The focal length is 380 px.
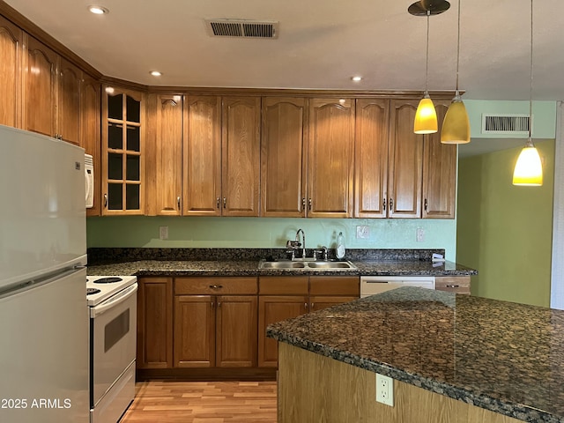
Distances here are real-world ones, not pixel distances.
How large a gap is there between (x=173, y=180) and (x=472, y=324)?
2.55 metres

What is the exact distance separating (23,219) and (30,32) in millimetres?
1403

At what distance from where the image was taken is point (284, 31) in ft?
7.15

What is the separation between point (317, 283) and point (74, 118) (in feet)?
7.13

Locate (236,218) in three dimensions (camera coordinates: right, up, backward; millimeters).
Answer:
(-431, -63, -3623)

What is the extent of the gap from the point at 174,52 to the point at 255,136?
101 cm

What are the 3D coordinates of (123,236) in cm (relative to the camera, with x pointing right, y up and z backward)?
(-148, -24, -358)

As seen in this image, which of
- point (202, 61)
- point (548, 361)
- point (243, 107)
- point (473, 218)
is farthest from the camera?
point (473, 218)

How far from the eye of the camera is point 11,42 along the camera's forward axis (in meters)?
2.04

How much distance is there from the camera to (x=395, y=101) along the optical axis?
335cm

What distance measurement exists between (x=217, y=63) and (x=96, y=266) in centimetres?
190

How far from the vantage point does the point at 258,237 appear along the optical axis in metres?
3.64

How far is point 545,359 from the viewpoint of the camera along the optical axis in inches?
49.6

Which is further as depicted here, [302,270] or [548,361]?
[302,270]

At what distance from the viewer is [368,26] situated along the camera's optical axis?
2.11 m

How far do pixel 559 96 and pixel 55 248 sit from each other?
4.06 meters

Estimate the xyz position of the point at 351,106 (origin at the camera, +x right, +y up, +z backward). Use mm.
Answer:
(609, 927, -3359)

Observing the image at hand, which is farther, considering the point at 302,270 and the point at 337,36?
the point at 302,270

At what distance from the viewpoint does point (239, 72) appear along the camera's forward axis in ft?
9.55

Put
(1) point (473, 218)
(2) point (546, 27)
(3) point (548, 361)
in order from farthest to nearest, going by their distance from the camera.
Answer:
(1) point (473, 218)
(2) point (546, 27)
(3) point (548, 361)

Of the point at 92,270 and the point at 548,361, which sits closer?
the point at 548,361

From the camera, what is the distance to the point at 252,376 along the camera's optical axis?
3152 millimetres

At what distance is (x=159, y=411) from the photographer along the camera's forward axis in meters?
2.67
